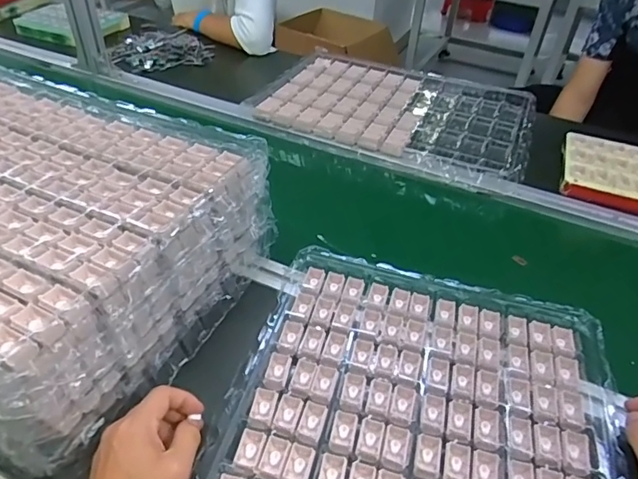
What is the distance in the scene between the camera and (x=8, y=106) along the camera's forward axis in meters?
0.638

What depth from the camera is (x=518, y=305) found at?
55.8 cm

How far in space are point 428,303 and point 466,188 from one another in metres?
0.292

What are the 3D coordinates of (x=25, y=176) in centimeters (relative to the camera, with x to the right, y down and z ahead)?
(-31.9, -6.9, 52.6)

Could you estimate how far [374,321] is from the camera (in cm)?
54.6

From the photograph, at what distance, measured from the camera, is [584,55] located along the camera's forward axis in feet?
3.932

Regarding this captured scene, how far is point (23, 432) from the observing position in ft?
1.212

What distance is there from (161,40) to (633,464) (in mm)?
1163

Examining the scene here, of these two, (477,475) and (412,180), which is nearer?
(477,475)

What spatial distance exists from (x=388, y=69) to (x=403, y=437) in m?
0.860

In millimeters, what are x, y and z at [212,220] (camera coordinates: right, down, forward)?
(-107, -19, 486)

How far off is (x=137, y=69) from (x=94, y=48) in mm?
93

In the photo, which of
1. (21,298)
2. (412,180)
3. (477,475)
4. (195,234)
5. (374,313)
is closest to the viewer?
(21,298)

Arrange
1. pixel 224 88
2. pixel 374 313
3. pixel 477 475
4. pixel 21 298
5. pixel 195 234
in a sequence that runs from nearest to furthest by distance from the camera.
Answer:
pixel 21 298
pixel 477 475
pixel 195 234
pixel 374 313
pixel 224 88

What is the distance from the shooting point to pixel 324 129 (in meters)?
0.860

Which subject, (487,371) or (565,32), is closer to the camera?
(487,371)

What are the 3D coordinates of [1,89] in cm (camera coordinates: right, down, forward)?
(-44.5, -21.0, 67.7)

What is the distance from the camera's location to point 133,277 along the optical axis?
417 mm

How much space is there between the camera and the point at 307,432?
0.449 meters

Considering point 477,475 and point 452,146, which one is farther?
point 452,146

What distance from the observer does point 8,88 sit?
26.72 inches

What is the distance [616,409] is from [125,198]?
1.734 ft

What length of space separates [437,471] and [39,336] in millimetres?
345
